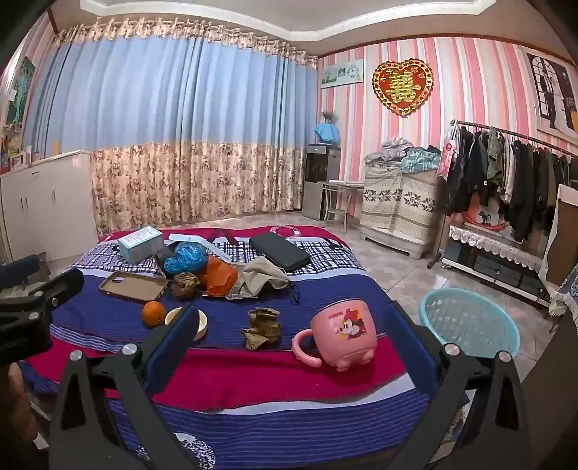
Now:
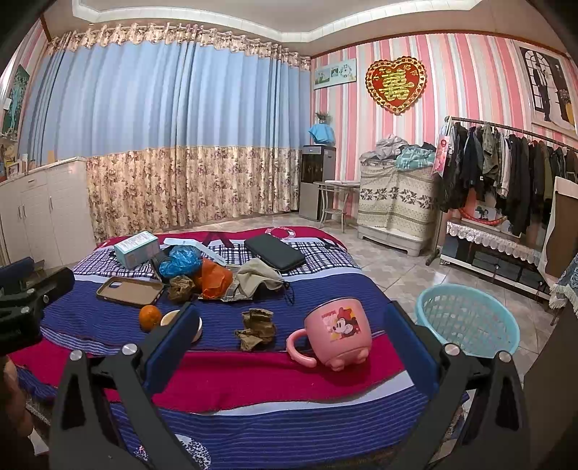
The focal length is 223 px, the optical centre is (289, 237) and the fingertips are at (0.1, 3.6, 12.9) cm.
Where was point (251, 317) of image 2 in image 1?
[258, 316]
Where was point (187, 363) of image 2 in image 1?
[191, 361]
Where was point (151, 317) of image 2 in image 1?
[155, 313]
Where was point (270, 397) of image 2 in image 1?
[275, 397]
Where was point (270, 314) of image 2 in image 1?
[276, 313]
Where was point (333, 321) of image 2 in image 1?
[340, 322]
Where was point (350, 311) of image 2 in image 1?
[356, 312]
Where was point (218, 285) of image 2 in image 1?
[223, 283]
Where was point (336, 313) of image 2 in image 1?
[343, 314]
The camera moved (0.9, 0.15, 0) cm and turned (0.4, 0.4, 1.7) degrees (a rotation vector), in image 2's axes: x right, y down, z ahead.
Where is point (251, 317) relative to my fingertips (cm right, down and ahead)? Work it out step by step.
Same point in image 1: (258, 316)
Lens distortion: small
Without the rotation = (258, 316) rotated by (-0.4, -0.4, -1.7) degrees = (259, 319)
Disparity in x = 259 - 251 = 8 px, too small to triangulate
Depth ≈ 27.1 cm
Right of the camera ≈ -4.9 cm
Down from the camera ≈ 10.2 cm
From the fingertips = (right, down, depth) - fingertips = (-4.9, 10.2, 27.1) - (0.1, 3.6, 12.9) = (-5.0, 6.6, 14.2) cm
Between the fingers? no
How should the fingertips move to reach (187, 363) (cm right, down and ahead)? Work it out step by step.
Same point in image 1: (191, 361)
Lens distortion: too large to triangulate
Depth ≈ 21.6 cm
Right of the camera ≈ -12.3 cm
Down from the camera ≈ 15.1 cm
From the fingertips = (right, down, depth) - fingertips = (-12.3, 15.1, 21.6) - (0.1, 3.6, 12.9) = (-12.4, 11.5, 8.7) cm
Between the fingers? no
